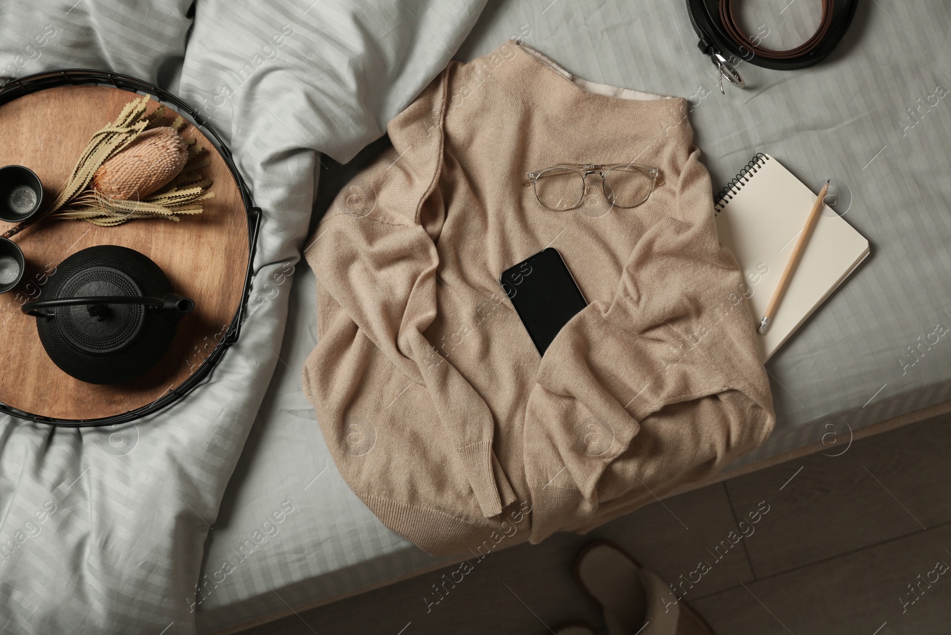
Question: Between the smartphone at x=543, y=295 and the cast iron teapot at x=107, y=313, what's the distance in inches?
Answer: Somewhere around 16.3 inches.

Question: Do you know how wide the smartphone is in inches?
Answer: My estimate is 2.9 inches.

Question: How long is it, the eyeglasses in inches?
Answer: I'd guess 5.9 inches.

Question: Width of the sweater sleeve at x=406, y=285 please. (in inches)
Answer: It's about 4.1 inches across.

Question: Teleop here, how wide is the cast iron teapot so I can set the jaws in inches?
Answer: I'd say 5.4 inches.

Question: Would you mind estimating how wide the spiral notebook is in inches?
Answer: 5.0 inches wide.

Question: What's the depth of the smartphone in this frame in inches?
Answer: Roughly 30.3 inches.

